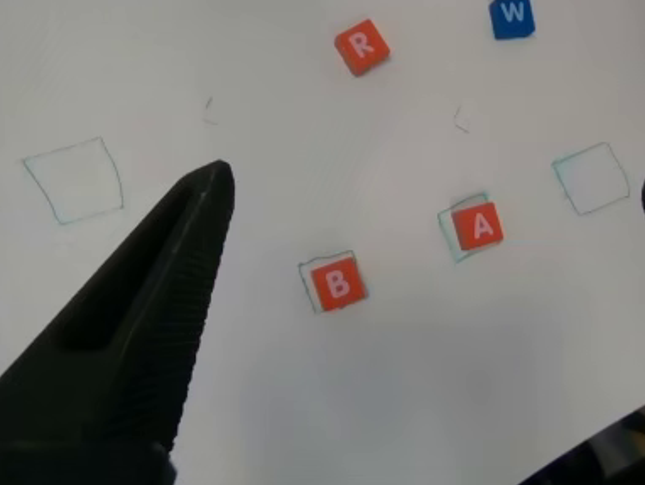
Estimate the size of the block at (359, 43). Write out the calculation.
True size ≈ 3.2 cm
Opposite edges: (351, 29), (374, 67)
Size in pixels = √((374 − 351)² + (67 − 29)²) = 44 px
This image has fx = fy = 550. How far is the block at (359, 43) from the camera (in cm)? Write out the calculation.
Depth = focal length × true size / size in pixels = 550 × 3.2 / 44 = 40.0 cm
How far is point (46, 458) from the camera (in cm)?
6.5
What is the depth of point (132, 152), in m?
0.367
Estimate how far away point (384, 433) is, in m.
0.383
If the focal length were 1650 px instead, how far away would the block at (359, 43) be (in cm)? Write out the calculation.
Depth = focal length × true size / size in pixels = 1650 × 3.2 / 44 = 120.0 cm
